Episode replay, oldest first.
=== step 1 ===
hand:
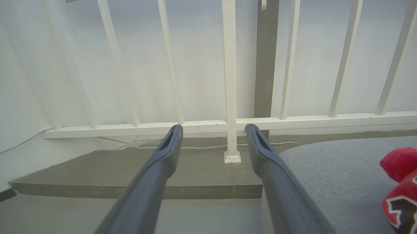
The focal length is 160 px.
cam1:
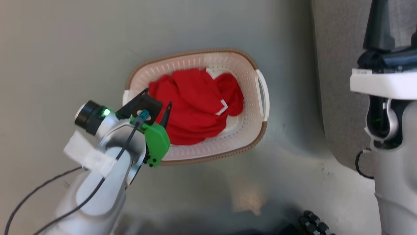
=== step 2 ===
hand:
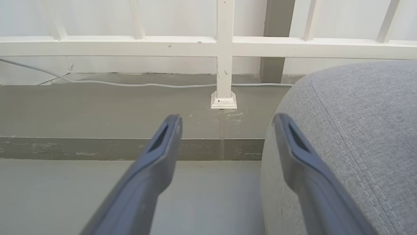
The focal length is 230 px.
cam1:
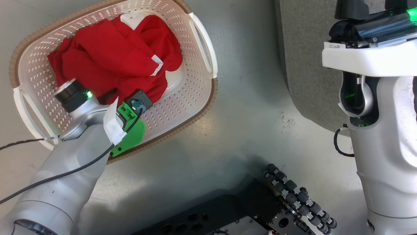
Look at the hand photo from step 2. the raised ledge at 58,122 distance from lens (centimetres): 60.7
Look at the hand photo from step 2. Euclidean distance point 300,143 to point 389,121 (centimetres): 14.9
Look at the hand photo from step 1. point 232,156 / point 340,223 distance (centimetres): 50.8
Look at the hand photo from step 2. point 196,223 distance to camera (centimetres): 46.6
